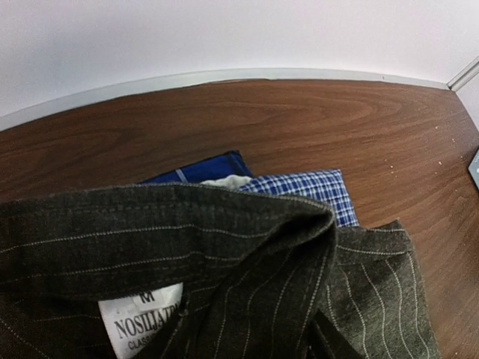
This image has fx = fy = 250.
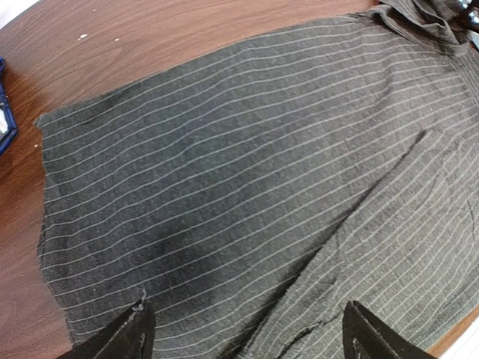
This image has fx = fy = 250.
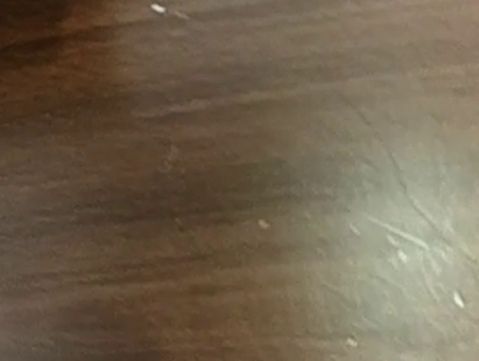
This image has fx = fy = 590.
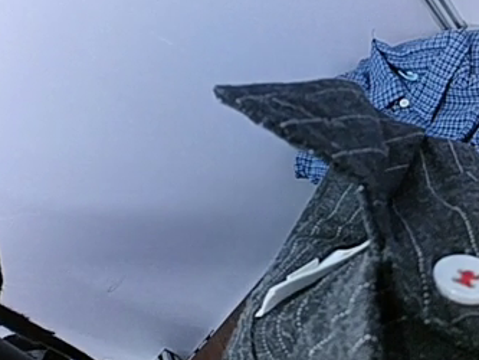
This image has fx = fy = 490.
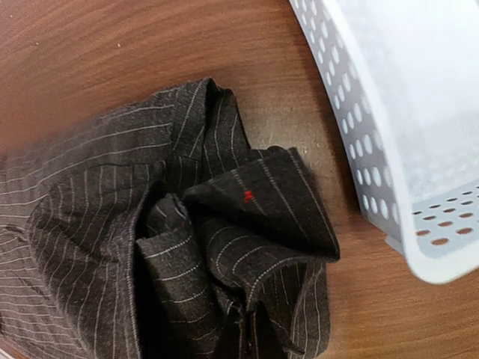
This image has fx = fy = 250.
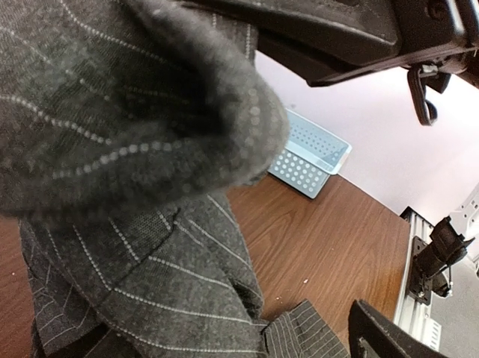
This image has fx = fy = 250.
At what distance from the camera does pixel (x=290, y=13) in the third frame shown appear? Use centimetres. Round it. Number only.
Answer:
22
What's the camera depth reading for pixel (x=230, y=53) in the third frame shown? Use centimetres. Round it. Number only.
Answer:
22
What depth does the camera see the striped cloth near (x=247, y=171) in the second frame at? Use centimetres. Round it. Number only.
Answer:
19
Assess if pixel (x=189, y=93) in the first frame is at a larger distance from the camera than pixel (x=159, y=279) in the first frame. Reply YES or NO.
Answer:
YES
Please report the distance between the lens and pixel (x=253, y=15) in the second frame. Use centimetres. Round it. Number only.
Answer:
23
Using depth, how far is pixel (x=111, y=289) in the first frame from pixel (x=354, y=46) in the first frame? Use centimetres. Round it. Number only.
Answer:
39
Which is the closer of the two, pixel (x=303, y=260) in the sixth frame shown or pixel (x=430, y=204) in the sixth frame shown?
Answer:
pixel (x=303, y=260) in the sixth frame shown
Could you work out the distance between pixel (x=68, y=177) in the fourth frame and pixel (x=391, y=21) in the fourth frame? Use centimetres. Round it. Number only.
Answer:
55
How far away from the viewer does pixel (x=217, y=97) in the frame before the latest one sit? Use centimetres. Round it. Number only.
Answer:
15
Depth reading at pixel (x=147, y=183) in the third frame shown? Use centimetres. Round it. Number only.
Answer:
21
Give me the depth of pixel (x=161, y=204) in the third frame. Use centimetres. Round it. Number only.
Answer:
21
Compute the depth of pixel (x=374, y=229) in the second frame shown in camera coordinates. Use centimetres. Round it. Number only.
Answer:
20
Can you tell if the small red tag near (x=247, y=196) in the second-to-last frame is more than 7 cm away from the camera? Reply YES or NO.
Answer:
YES
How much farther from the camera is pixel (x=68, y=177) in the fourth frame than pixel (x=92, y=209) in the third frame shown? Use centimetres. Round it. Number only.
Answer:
44
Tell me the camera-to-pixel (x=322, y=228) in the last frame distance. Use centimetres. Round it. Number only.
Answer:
48
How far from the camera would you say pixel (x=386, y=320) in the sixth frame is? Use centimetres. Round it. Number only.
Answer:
7
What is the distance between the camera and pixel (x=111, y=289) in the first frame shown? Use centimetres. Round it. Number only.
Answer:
7
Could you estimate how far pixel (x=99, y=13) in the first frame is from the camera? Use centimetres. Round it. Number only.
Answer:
16
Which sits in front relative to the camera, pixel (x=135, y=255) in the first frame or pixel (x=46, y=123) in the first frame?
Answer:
pixel (x=135, y=255) in the first frame
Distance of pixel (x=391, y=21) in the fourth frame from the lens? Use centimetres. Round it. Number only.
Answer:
73
